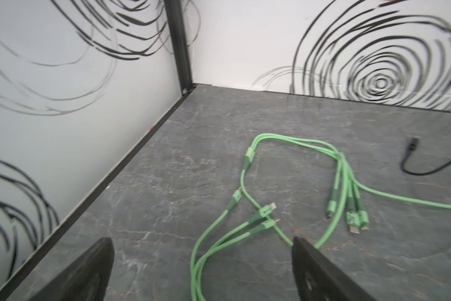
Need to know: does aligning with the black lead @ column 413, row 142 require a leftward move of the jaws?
no
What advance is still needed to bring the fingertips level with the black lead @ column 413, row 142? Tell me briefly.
The black lead @ column 413, row 142: 18.1 centimeters.
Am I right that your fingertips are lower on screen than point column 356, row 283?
No.
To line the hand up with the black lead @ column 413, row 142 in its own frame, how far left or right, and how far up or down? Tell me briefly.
You'd move 31.0 centimeters right and 4.6 centimeters down.
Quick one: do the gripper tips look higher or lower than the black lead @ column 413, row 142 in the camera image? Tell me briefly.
The gripper tips are lower in the camera image.
